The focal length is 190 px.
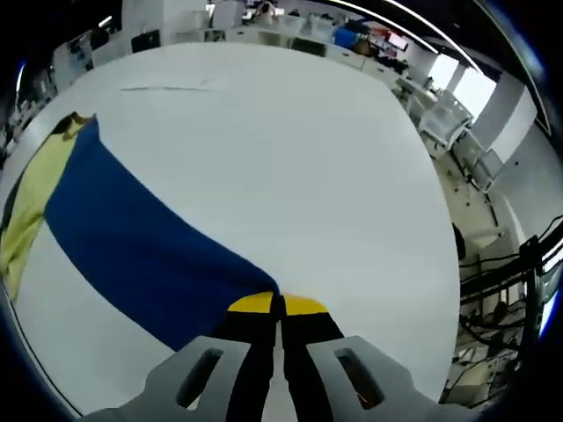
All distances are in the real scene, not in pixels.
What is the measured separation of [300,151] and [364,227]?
10.7 cm

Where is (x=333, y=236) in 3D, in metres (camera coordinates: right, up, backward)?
(0.047, -0.021, -0.154)

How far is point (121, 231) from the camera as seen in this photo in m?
0.11

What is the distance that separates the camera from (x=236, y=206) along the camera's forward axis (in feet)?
0.50

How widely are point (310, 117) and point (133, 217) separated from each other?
255 mm

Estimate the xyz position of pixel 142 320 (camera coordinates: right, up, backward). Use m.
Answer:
(-0.097, -0.077, -0.089)

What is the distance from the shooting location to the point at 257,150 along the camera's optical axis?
0.19 metres

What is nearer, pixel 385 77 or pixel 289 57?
pixel 289 57

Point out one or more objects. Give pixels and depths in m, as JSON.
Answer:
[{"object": "blue sleeve", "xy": [141, 251], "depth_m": 0.111}]

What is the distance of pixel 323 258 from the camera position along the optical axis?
0.464ft

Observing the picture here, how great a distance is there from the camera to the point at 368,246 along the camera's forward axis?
154mm

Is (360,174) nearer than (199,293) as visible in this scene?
No

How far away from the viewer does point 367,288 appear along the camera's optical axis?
133mm

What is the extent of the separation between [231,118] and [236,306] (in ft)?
0.72

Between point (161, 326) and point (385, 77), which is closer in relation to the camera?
point (161, 326)

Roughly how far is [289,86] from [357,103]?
0.496ft

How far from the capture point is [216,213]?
5.76 inches

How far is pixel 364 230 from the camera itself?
16.2cm
